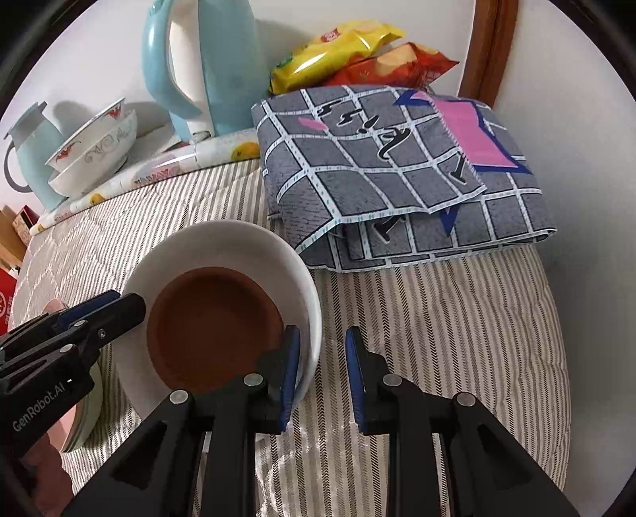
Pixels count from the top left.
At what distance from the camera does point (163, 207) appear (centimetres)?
Around 21.9 centimetres.
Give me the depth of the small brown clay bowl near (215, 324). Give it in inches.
The camera is 4.5 inches from the small brown clay bowl near (215, 324).
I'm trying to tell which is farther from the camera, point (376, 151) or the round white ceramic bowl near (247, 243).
It's point (376, 151).
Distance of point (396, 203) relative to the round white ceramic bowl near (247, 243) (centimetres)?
Estimated: 9.4 centimetres.
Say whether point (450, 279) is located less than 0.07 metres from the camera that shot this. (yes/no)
No
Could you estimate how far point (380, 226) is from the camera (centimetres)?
I'd say 17.5 centimetres.
